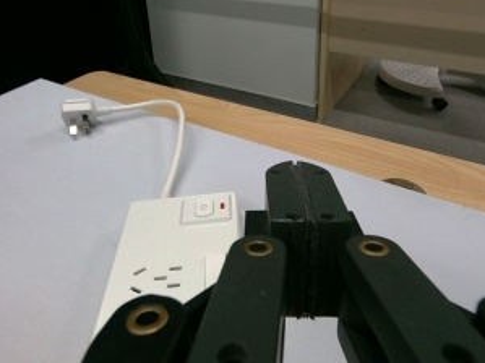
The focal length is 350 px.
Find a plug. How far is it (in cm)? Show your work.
Position in the image: (78, 112)
Opposite edges: (79, 99), (79, 128)
Size in the image = 128 - 99 = 29 px
Physical size: about 3.5 cm
Distance from the camera = focal length * physical size / size in the image = 350 * 3.5 / 29 = 42.2 cm
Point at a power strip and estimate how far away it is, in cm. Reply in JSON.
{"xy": [179, 235], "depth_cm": 24.8}
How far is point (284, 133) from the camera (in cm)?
42.6
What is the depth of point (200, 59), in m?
1.722
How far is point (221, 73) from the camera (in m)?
1.705
